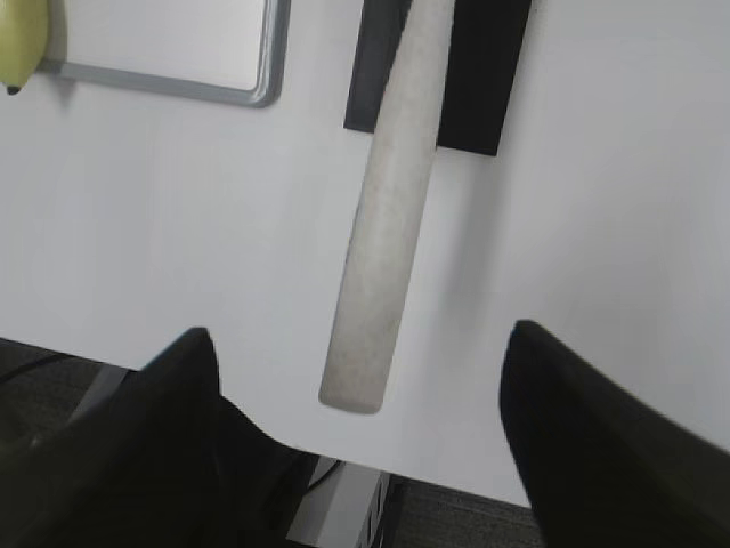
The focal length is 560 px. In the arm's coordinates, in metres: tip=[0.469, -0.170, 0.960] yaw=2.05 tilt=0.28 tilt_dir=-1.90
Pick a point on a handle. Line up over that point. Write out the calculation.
Handle: at (381, 262)
Going straight down, the gripper lands at: (380, 324)
Gap right in the picture ≈ -0.001 m
Gap up in the picture ≈ 0.016 m
Picture right, in the arm's axes = (cos(yaw), sin(yaw)) = (cos(2.05), sin(2.05)) = (-0.461, 0.887)
Picture up, in the arm's axes = (-sin(yaw), cos(yaw)) = (-0.887, -0.461)
Move = gap right × picture right + gap up × picture up = -0.001 × (-0.461, 0.887) + 0.016 × (-0.887, -0.461) = (-0.014, -0.008) m
Target = tip + move = (0.469, -0.170) + (-0.014, -0.008) = (0.455, -0.178) m
Length of the move = √((-0.014)² + (-0.008)²) = 0.016 m
Lined up before the move (within 0.02 m)? 0.016 < 0.02, so yes
